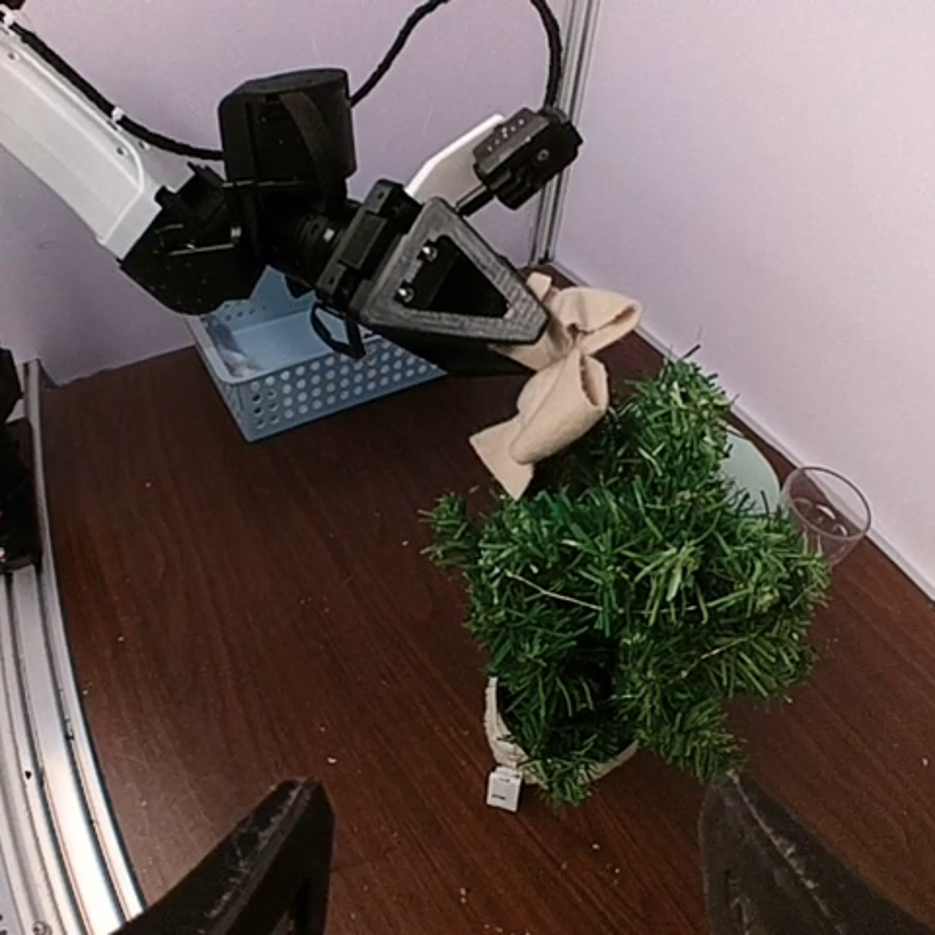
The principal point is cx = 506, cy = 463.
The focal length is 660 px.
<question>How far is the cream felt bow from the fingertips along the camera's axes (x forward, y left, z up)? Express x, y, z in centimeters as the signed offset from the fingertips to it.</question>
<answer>(17.3, -2.2, 8.0)</answer>
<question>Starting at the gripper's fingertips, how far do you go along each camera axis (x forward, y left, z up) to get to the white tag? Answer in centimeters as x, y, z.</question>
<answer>(27.8, 0.1, -15.4)</answer>
